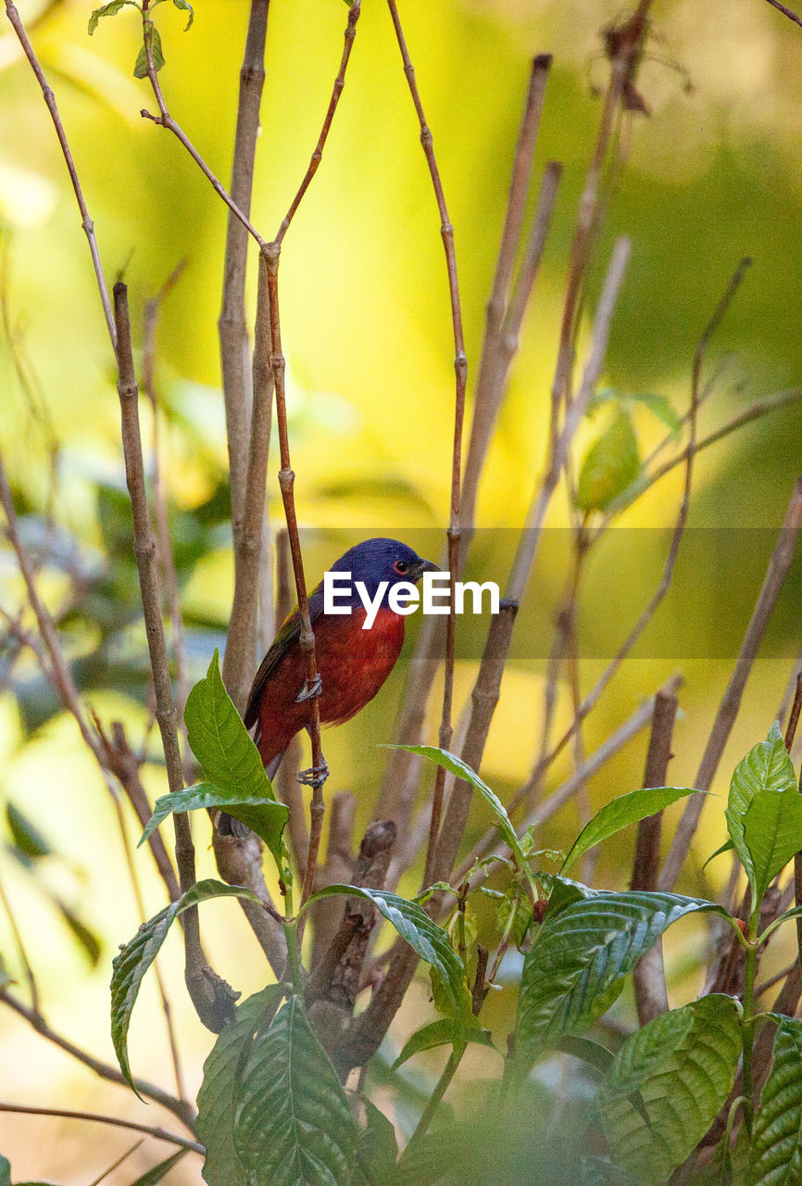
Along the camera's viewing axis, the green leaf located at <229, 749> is 410 mm out.
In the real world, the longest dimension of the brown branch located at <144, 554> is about 246 mm.
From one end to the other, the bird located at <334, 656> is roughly 132 mm.
